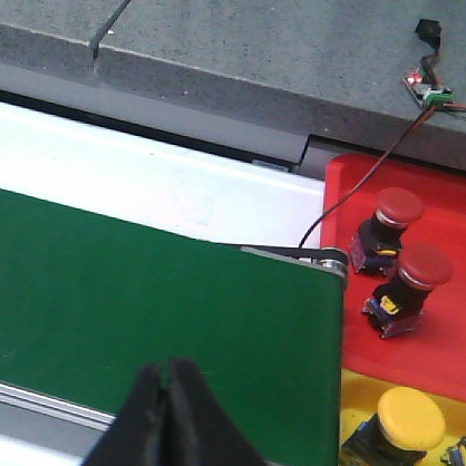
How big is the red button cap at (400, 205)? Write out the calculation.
Physical size ~ 3.6 cm
Opposite edges: (379, 192), (419, 218)
Apparent size = sqrt((419 - 379)**2 + (218 - 192)**2) = 48 px
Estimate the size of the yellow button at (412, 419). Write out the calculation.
Physical size ~ 3.6 cm
Opposite edges: (379, 419), (444, 419)
Apparent size = 444 - 379 = 65 px
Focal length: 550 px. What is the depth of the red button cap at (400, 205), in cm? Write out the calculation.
Depth = focal length * physical size / apparent size = 550 * 3.6 / 48 = 41.2 cm
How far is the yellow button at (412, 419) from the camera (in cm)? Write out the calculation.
Depth = focal length * physical size / apparent size = 550 * 3.6 / 65 = 30.5 cm
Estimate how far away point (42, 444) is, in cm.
35.9
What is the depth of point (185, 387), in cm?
9.8
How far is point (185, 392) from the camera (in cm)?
9.6
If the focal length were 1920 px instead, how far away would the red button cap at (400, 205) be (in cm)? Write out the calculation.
Depth = focal length * physical size / apparent size = 1920 * 3.6 / 48 = 144.0 cm
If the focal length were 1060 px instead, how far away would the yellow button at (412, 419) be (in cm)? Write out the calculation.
Depth = focal length * physical size / apparent size = 1060 * 3.6 / 65 = 58.7 cm
